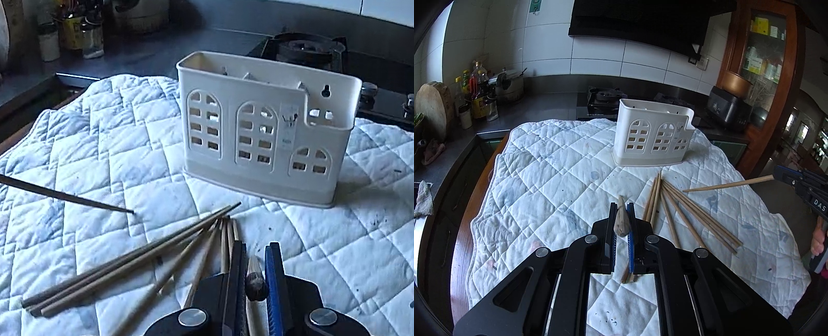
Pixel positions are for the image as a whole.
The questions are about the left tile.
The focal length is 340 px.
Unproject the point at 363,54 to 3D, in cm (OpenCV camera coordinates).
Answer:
(46.2, -34.7, 91.1)

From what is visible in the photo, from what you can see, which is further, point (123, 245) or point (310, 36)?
point (310, 36)

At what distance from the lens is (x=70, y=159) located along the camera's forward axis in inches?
18.59

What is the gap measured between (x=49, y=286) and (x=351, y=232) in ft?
1.052

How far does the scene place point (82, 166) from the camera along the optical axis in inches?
17.97

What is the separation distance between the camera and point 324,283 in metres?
0.296

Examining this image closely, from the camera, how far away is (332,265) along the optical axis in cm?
31.3

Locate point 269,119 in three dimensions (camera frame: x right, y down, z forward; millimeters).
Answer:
(62, -50, 338)

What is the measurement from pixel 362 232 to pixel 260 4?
0.886 meters

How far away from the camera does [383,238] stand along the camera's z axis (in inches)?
13.17

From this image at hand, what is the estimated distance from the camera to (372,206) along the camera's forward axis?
0.375 m

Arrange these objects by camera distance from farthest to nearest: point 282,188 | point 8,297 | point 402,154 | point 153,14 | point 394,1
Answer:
point 153,14 > point 394,1 > point 402,154 > point 282,188 > point 8,297

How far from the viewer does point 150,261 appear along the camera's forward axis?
32.7cm

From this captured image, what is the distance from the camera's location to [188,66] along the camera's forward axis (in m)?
0.381

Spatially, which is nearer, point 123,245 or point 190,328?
point 190,328

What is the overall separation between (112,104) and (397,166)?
19.18 inches

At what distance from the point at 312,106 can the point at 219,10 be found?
0.835 meters

